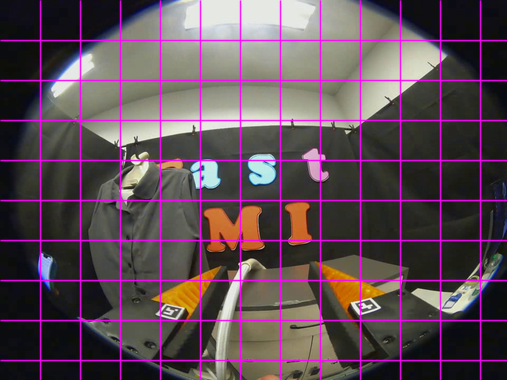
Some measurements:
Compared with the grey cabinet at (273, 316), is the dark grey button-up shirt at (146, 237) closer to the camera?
No
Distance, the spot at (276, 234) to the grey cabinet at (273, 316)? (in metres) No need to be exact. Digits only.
0.9
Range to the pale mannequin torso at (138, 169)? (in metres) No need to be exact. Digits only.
0.6
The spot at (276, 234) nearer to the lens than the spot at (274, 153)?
Yes
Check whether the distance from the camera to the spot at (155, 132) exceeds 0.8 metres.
Yes
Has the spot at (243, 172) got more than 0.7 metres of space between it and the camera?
Yes
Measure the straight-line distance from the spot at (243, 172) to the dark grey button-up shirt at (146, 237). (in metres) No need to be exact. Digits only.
0.9
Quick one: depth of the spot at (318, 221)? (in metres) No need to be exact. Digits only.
1.2
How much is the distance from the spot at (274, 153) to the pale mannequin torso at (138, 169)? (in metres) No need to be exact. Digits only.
1.0
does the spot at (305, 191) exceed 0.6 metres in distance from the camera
Yes
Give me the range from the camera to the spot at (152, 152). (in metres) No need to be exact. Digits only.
1.4
